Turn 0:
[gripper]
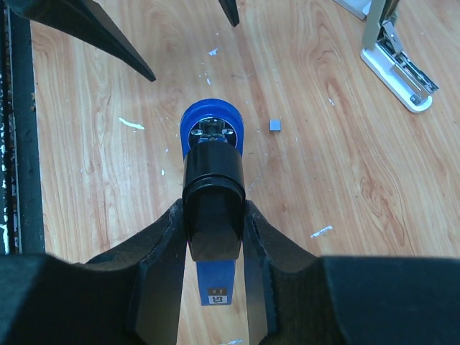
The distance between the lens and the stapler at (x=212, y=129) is 15.1 cm.
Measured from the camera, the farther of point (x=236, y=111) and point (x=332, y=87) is point (x=332, y=87).
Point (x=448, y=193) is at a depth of 31.5 cm.
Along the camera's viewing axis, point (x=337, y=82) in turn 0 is 34.7 cm out.
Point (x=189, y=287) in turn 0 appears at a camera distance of 28.9 cm.
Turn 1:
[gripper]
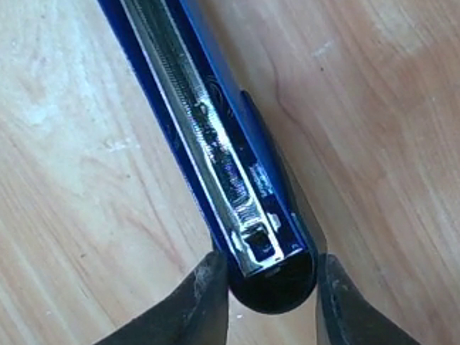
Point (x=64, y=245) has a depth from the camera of 21.3 cm.
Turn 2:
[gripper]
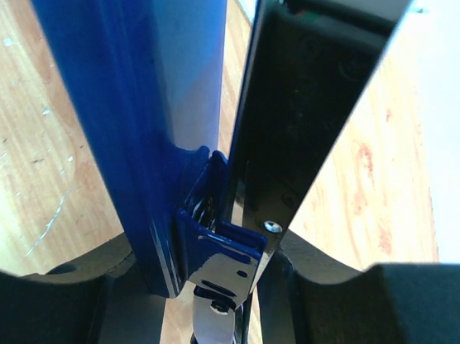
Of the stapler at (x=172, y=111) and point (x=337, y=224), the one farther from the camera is point (x=337, y=224).
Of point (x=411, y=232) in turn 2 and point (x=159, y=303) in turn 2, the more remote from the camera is point (x=411, y=232) in turn 2.
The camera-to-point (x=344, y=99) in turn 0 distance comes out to 34.2 cm.
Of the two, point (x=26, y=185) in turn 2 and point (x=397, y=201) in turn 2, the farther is point (x=397, y=201) in turn 2.
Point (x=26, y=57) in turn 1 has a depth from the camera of 21.1 cm.
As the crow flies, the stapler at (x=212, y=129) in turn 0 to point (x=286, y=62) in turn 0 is 24.7 cm.
